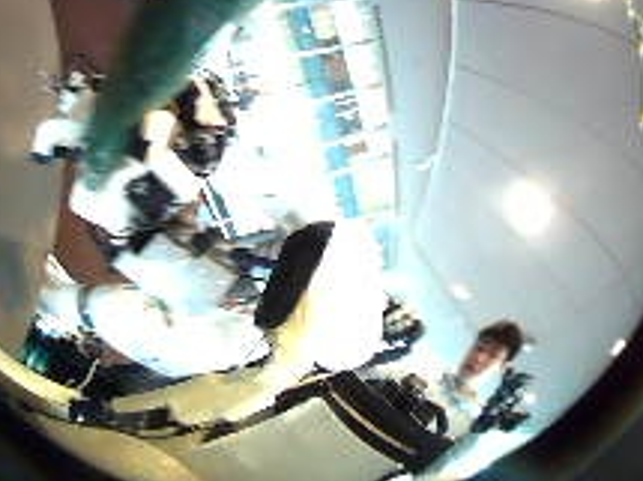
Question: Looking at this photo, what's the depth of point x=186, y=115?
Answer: About 16.0 cm

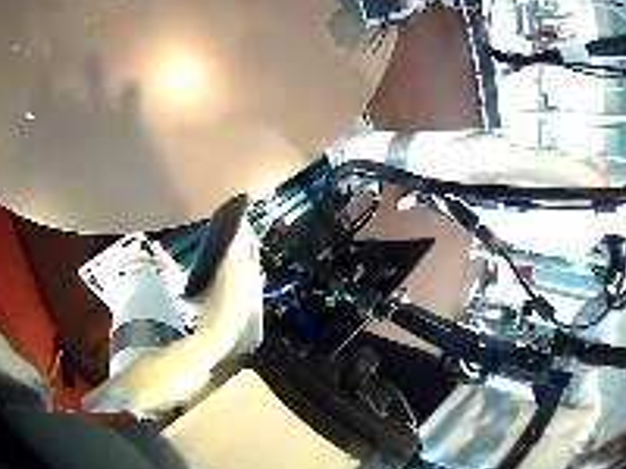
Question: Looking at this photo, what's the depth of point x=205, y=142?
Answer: About 24.9 cm

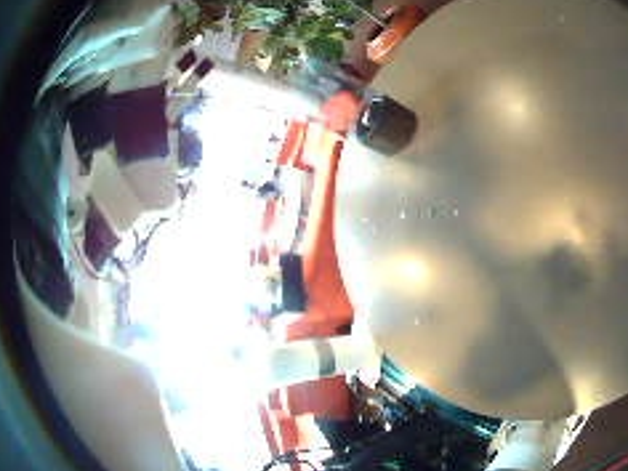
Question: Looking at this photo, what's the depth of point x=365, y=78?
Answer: About 220.7 cm

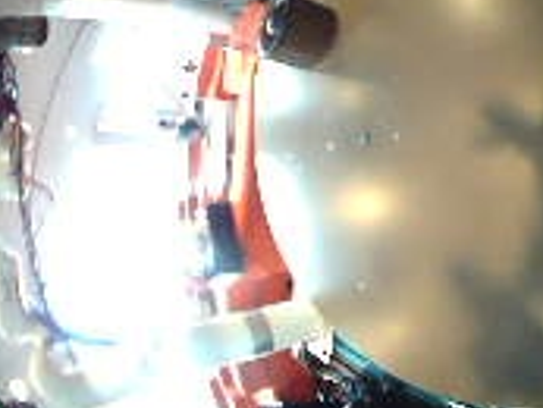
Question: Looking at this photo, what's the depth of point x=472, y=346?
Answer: About 15.2 cm

